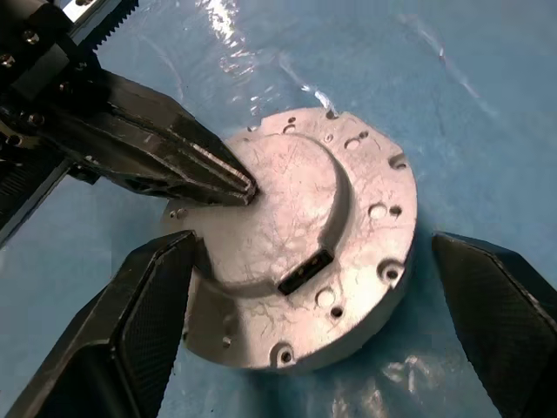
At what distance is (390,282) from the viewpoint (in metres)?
0.09

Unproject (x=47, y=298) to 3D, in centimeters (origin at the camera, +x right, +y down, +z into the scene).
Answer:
(-14.0, 5.2, 20.5)

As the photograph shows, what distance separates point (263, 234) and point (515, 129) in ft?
0.37

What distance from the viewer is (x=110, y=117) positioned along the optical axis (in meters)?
0.11

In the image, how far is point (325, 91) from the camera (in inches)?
7.56

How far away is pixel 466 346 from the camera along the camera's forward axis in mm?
81

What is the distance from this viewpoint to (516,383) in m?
0.07

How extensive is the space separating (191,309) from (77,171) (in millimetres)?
71

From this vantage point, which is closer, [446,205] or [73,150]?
[73,150]

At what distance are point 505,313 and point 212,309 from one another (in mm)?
75

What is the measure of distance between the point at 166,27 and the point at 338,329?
0.33 m

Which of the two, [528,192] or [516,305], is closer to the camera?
[516,305]

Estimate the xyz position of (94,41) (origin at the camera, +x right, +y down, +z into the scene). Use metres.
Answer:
(-0.062, -0.058, 0.114)

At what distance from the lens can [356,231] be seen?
9.9cm

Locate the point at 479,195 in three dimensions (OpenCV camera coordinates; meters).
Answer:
(0.076, -0.006, 0.130)

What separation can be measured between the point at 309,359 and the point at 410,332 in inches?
1.72

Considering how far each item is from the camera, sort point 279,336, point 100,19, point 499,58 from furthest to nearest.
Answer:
1. point 499,58
2. point 100,19
3. point 279,336

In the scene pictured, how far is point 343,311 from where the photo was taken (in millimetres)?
90

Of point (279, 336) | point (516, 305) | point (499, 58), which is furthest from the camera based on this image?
point (499, 58)

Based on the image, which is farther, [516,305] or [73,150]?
[73,150]

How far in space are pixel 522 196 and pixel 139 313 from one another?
132 millimetres

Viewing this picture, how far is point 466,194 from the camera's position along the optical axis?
0.434 ft

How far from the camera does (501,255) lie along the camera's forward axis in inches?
2.93
